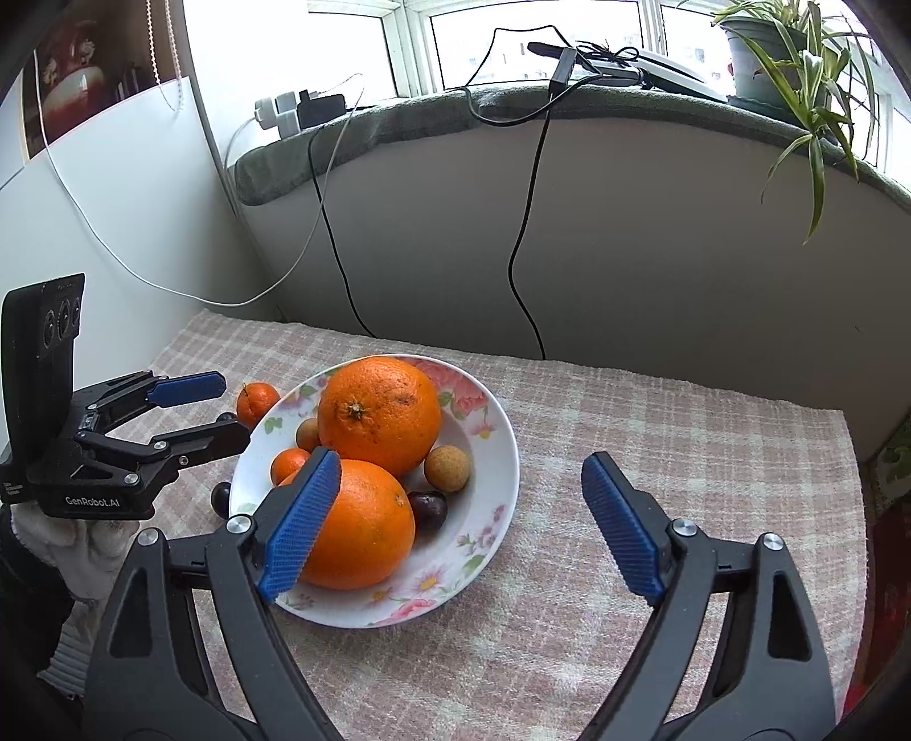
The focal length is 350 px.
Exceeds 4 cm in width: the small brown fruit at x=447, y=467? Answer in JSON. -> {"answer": false}
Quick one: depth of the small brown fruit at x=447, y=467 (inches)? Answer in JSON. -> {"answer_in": 7.2}
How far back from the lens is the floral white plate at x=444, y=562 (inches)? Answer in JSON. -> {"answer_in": 5.8}
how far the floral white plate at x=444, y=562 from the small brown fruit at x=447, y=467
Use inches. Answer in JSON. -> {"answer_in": 2.1}
